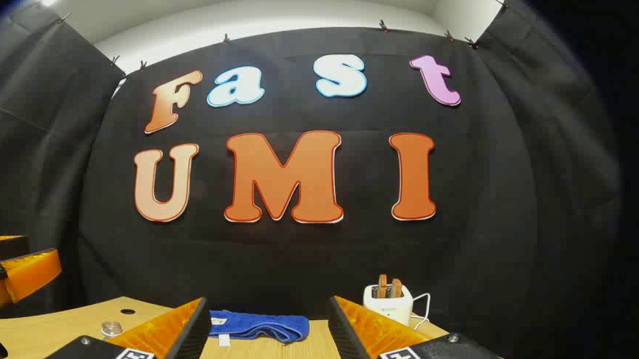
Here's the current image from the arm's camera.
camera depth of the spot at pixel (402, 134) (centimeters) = 71.4
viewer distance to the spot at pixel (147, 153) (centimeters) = 73.4
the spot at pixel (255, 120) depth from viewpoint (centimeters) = 78.0
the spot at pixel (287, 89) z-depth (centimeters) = 82.5
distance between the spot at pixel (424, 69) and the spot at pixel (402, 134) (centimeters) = 42.1
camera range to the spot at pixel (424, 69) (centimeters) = 81.9
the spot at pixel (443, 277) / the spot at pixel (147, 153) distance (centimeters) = 117.6
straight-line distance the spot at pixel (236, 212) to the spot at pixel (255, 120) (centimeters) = 36.8
